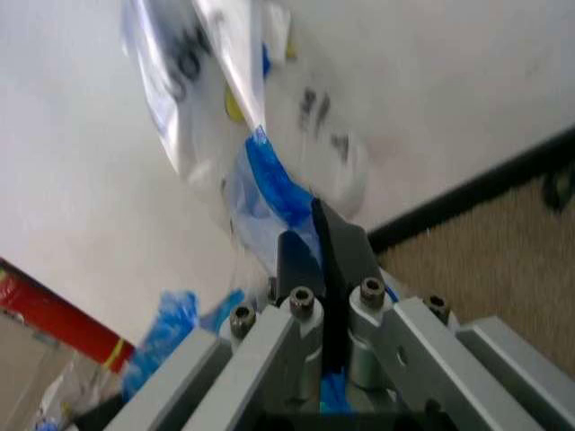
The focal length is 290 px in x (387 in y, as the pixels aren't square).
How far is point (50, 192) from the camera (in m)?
0.598
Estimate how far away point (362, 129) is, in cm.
45.4
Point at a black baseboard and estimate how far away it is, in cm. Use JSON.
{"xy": [552, 154], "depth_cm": 44.4}
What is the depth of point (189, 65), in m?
0.382
